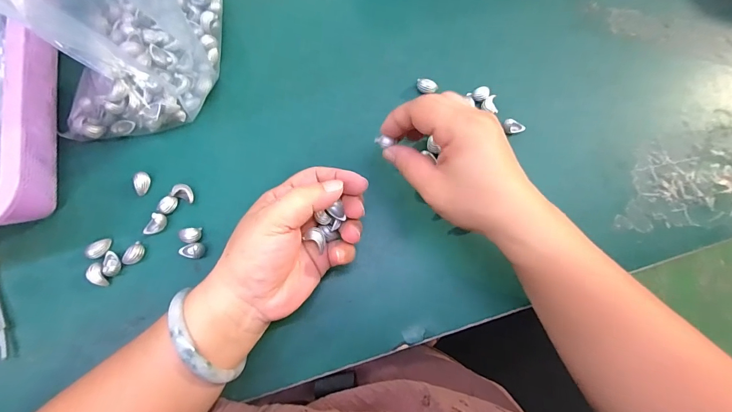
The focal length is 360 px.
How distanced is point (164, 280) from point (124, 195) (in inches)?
3.27

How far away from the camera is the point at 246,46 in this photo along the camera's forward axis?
34.7 centimetres

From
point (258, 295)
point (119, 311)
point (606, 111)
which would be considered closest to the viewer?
point (258, 295)

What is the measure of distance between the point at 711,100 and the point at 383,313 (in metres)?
0.37

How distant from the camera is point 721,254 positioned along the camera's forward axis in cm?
106.0

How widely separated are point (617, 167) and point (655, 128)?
0.06 meters

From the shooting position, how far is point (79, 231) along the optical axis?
0.29 meters

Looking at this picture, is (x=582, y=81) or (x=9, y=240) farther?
(x=582, y=81)

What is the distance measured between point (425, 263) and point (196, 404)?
0.19 meters

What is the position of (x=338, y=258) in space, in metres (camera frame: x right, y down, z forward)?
(-0.019, 0.036, 0.250)

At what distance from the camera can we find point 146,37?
0.31 metres

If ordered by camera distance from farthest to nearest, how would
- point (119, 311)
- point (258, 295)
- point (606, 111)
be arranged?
point (606, 111) → point (119, 311) → point (258, 295)

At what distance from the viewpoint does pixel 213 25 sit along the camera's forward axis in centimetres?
32.6

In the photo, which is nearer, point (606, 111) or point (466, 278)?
point (466, 278)

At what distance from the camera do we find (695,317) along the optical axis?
3.464 ft

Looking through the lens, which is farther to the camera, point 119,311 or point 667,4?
point 667,4

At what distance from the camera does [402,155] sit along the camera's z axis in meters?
0.26

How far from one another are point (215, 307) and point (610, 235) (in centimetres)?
32.1

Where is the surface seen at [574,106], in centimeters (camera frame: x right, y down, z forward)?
(19.8, -9.5, 35.5)

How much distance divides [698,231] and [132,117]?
508 millimetres

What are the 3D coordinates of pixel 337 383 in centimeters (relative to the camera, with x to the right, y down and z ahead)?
(-2.3, 14.0, 28.7)

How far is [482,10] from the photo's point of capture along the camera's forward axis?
1.182ft

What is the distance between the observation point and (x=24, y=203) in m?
0.24
